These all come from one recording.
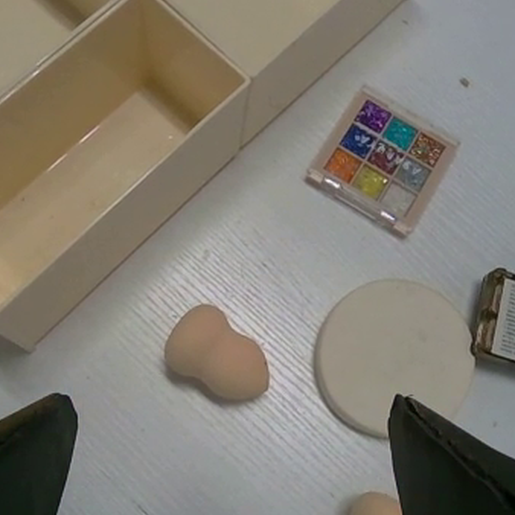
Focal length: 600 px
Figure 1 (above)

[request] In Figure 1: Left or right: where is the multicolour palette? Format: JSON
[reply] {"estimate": "right"}
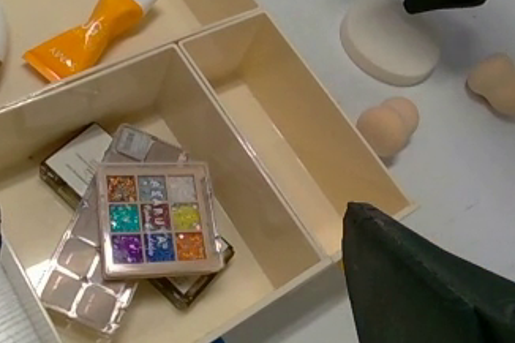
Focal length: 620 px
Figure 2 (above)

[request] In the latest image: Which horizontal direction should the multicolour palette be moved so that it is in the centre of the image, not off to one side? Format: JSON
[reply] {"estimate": "right"}
